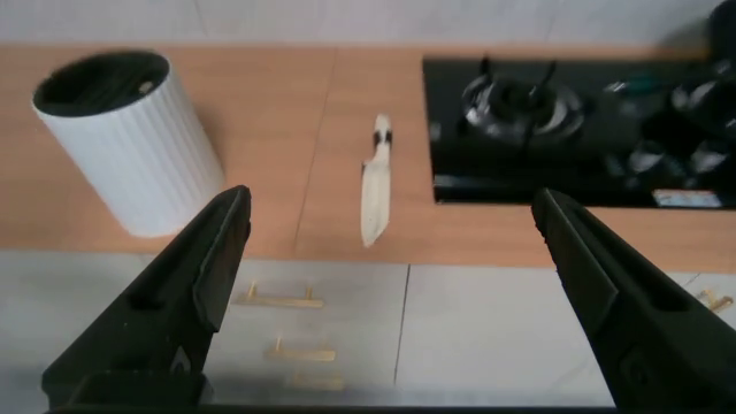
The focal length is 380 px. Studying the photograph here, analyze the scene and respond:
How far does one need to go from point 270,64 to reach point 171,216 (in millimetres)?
451

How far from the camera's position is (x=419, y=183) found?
57.7 centimetres

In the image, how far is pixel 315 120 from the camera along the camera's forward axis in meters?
0.687

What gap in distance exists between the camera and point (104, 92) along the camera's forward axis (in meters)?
0.408

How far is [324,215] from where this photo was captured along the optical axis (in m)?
0.540

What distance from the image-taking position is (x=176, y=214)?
49.8 cm

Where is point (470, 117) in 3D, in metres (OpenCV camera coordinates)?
(0.190, -0.160, 0.672)

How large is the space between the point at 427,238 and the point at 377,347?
0.431 metres

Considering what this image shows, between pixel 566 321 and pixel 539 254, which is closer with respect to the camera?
pixel 539 254

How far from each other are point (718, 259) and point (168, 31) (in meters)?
1.138

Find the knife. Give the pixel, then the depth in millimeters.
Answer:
[376, 183], 560 millimeters

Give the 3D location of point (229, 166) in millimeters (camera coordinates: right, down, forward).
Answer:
(-221, -66, 610)

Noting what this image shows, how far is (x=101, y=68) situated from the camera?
17.39 inches

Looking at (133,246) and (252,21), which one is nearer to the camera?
(133,246)

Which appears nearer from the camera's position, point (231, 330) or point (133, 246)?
point (133, 246)

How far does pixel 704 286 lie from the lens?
1.720 feet

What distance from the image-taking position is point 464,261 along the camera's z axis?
1.613 feet

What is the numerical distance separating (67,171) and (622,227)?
2.850ft

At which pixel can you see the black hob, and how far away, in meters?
[575,127], 0.649 meters
